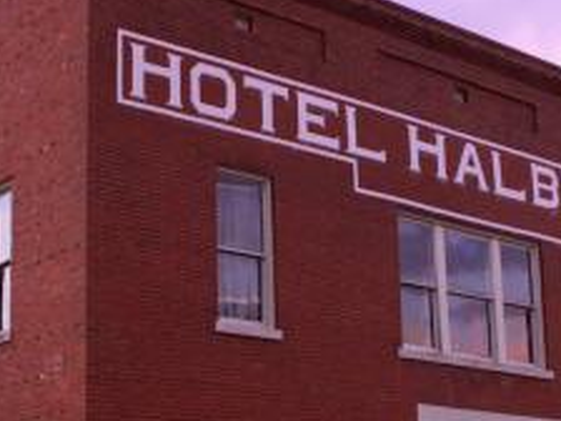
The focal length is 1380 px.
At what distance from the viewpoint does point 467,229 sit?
21334mm

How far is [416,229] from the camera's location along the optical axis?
20689 mm

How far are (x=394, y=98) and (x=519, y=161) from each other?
2.95 metres

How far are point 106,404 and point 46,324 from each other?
1.60 m

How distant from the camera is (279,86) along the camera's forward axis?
1906 cm

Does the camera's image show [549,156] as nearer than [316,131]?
No

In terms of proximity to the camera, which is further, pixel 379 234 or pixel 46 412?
pixel 379 234

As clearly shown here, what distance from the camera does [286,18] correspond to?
63.6ft

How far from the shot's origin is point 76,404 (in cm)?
1590

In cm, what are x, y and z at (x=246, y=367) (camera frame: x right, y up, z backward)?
(-43, -199, -1744)

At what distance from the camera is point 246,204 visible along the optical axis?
18.5 metres

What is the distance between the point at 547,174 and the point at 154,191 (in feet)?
27.3

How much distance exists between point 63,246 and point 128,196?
3.29ft

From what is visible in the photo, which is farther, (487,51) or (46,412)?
(487,51)

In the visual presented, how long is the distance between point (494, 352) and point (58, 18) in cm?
834

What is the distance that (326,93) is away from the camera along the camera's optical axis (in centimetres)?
1967

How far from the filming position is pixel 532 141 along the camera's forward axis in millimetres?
22857

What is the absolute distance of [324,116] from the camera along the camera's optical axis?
19.5 metres

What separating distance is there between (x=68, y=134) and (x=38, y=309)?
2221mm

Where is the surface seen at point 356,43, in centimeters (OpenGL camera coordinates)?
(111, 241, -2032)

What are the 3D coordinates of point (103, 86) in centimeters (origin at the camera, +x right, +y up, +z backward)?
(-215, 151, -1693)
